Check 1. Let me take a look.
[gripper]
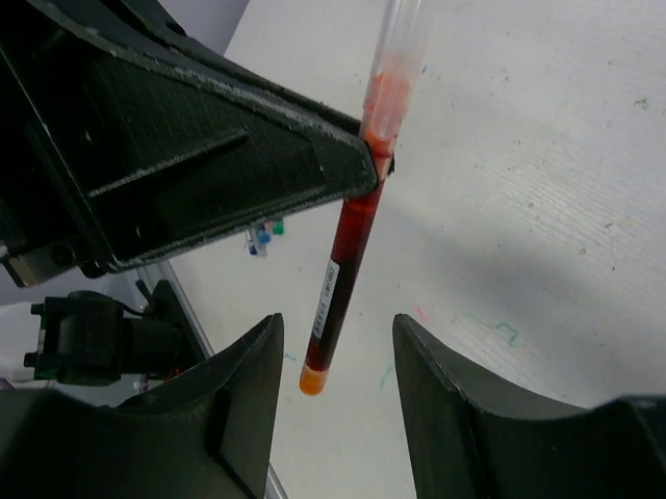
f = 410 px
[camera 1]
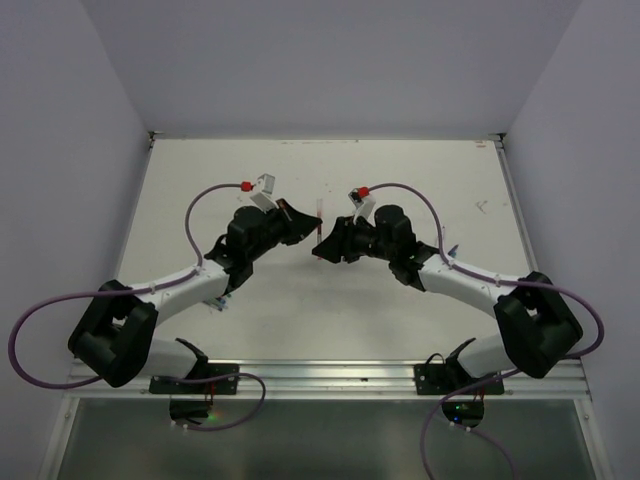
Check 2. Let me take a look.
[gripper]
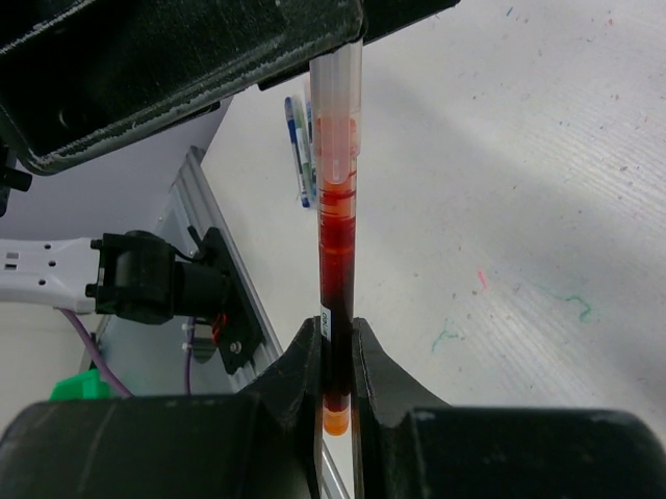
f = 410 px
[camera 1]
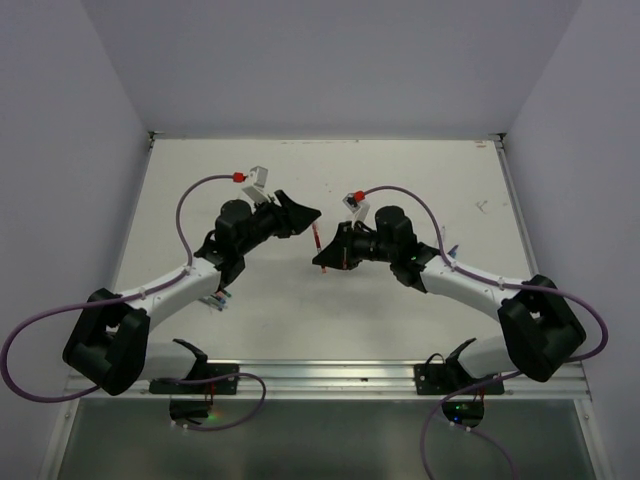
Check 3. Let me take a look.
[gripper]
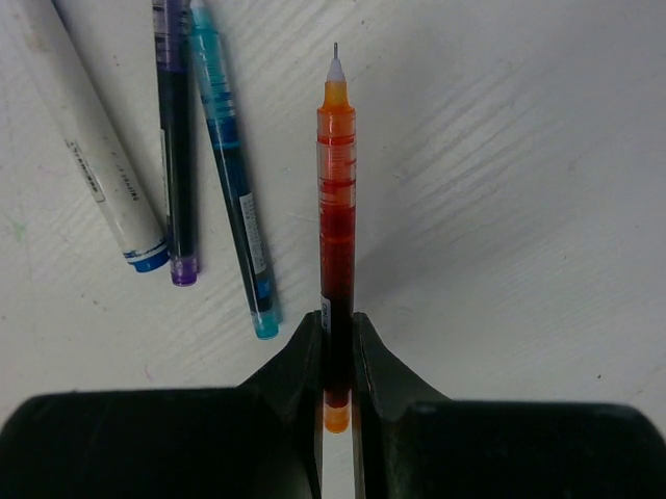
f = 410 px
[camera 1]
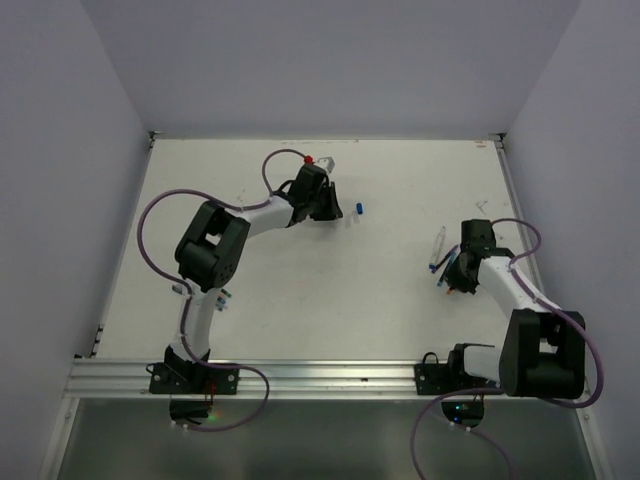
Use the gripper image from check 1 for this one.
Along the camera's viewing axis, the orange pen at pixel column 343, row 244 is 116 mm out.
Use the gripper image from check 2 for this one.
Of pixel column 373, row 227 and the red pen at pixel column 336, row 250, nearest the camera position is the red pen at pixel column 336, row 250.
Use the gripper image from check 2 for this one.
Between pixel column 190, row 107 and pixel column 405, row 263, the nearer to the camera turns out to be pixel column 190, row 107.
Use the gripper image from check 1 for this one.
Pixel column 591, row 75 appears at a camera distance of 242 mm.
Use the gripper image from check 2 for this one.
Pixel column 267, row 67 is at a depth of 72 mm.
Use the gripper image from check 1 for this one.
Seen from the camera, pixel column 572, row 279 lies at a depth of 228 mm.
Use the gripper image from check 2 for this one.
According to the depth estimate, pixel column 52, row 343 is 914 mm from the camera.
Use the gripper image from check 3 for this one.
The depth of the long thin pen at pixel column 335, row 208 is 101 mm.
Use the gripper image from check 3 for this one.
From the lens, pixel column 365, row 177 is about 141 mm away.
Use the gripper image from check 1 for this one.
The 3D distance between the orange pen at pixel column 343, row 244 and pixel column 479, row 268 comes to 176 mm.
